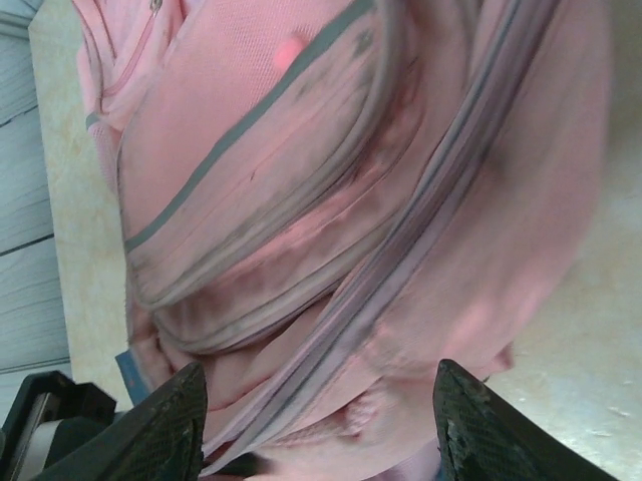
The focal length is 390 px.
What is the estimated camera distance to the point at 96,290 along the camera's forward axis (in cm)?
53.9

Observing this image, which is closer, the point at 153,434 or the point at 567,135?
the point at 153,434

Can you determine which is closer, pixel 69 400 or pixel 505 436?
pixel 505 436

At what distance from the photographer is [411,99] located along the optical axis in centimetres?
16.1

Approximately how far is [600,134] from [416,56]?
0.246ft

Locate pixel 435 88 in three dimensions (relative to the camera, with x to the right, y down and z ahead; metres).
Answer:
(0.046, -0.062, 0.159)

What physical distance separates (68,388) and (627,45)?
0.926ft

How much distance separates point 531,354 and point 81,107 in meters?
0.57

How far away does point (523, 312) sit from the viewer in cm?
16.1

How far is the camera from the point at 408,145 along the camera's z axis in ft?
0.54

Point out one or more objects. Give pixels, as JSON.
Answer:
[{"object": "pink fabric", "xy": [301, 200]}]

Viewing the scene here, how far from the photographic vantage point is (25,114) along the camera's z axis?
2.206 ft

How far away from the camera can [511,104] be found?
0.462 ft

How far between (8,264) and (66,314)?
0.449ft

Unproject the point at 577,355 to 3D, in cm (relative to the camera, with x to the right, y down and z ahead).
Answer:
(10.4, 4.7, 15.9)

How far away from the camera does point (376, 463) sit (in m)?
0.18

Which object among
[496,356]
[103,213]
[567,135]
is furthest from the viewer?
[103,213]

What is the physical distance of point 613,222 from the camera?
146mm
